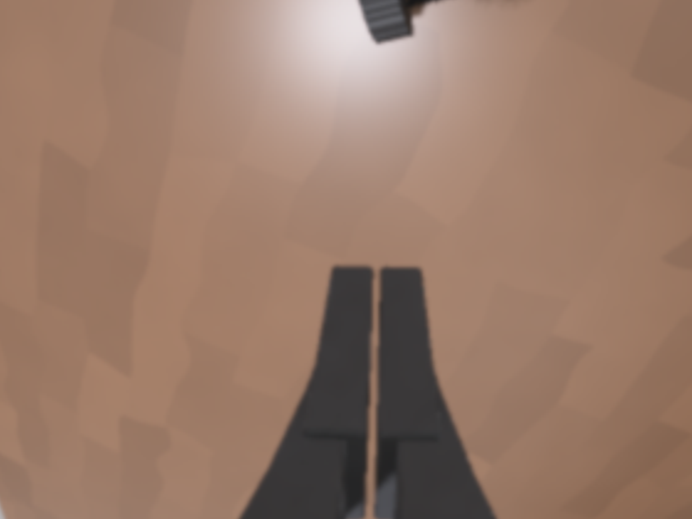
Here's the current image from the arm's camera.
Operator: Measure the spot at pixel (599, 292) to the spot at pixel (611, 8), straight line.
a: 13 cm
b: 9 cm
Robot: a
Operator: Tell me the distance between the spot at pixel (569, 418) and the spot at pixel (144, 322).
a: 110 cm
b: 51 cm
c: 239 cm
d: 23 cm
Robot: d
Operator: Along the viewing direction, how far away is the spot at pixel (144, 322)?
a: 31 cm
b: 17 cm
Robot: a
